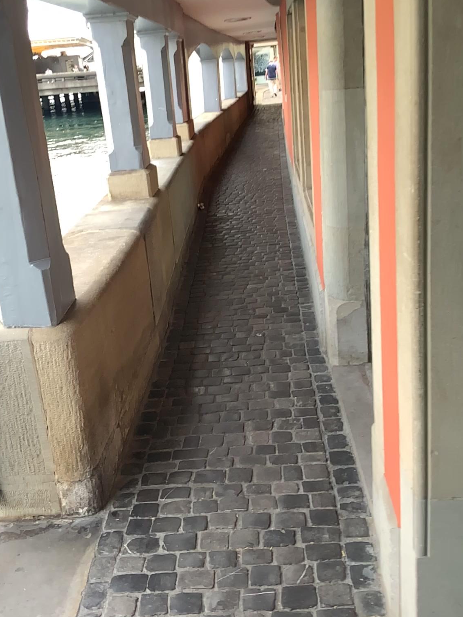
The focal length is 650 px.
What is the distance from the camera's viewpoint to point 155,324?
372 cm

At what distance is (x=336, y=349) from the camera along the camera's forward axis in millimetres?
3232

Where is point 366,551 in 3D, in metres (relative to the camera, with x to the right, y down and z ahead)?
(0.43, 0.77, 2.13)

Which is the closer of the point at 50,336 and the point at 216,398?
the point at 50,336

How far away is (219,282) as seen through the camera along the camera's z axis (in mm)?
4754

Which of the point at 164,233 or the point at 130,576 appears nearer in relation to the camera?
the point at 130,576

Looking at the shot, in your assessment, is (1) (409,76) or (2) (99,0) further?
(2) (99,0)

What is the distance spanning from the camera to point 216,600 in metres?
2.01

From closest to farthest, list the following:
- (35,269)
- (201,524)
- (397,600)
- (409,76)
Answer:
(409,76) → (397,600) → (35,269) → (201,524)

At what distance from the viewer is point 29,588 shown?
2148mm

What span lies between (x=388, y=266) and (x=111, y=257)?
59.8 inches

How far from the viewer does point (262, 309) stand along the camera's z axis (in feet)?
13.8

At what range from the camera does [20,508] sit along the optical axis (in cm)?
247

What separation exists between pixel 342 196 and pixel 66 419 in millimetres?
1571

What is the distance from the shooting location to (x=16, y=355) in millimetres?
2234

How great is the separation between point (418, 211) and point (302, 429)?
1743mm

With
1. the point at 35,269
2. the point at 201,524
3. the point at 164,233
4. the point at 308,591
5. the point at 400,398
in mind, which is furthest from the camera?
the point at 164,233

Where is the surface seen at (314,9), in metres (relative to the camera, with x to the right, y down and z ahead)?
(0.37, -1.33, 2.83)

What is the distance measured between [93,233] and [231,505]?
155cm

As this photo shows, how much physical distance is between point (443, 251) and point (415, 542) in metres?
0.73

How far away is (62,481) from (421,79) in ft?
6.27

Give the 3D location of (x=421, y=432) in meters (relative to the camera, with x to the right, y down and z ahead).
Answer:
(0.42, 0.27, 1.45)

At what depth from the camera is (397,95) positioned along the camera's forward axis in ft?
4.38
